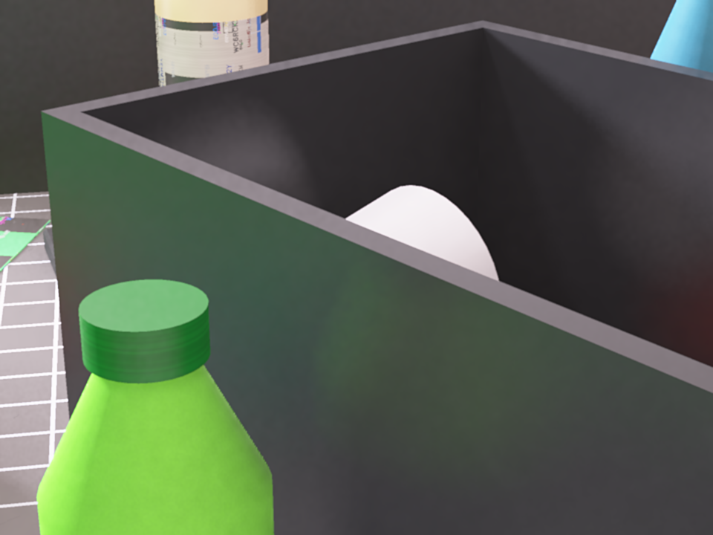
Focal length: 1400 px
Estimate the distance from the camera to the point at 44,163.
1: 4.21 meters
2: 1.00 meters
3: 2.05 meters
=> 2
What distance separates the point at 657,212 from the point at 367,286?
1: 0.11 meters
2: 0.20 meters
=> 2
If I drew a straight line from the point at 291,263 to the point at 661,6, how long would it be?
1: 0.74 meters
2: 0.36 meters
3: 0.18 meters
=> 1
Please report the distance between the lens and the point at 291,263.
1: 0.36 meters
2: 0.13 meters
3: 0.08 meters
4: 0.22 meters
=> 1
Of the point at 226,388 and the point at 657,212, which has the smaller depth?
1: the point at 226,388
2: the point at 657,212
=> 1
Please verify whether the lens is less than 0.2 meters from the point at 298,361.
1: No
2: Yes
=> 1
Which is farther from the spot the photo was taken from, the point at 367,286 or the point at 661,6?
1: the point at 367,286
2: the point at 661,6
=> 2
